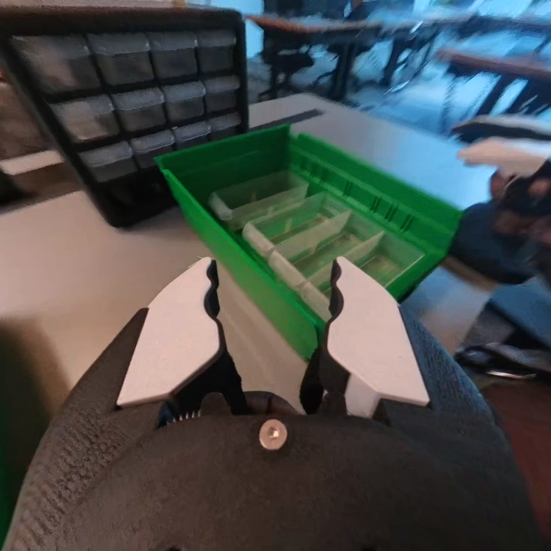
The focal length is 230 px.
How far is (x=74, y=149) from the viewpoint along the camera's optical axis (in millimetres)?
257

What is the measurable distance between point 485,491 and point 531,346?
0.474 m

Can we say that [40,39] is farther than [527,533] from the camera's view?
Yes

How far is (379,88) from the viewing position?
3516 mm

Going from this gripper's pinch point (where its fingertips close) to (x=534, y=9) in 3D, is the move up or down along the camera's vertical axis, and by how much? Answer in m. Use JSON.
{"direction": "up", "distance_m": 4.465}

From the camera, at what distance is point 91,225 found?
0.348 meters

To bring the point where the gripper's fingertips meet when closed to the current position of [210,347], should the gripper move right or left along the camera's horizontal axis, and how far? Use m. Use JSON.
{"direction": "left", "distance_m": 0.020}

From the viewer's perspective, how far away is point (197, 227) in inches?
12.16

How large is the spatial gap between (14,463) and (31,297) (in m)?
0.171

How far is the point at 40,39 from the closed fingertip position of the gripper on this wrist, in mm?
288

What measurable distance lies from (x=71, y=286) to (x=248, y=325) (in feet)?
0.732

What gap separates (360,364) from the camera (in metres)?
0.068

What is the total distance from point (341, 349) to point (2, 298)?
0.387 metres

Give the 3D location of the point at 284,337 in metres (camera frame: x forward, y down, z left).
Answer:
(0.245, 0.066, -0.009)

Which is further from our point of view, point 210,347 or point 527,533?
point 210,347

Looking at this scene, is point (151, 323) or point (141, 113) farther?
point (141, 113)

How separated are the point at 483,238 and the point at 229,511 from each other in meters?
0.433

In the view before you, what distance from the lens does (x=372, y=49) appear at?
3380mm

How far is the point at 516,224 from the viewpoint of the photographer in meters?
0.237

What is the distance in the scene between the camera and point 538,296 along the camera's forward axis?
15.29 inches

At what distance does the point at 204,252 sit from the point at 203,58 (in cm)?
24.8

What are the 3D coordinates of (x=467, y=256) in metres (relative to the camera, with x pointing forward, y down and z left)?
(0.315, -0.026, -0.262)

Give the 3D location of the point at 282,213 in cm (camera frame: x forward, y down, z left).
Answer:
(32.9, -8.8, -1.0)

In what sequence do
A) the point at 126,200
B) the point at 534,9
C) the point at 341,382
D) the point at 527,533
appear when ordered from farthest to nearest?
1. the point at 534,9
2. the point at 126,200
3. the point at 341,382
4. the point at 527,533

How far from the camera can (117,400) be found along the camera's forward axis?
6.0 centimetres

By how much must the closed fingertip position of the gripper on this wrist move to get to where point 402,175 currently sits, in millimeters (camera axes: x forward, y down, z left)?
(336, -198, -265)

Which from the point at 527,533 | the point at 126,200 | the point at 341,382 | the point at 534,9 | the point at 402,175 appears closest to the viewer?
the point at 527,533
